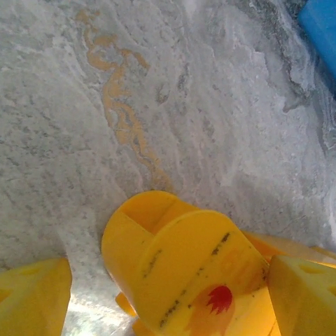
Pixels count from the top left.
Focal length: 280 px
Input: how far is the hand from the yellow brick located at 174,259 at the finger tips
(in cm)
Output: 2.3
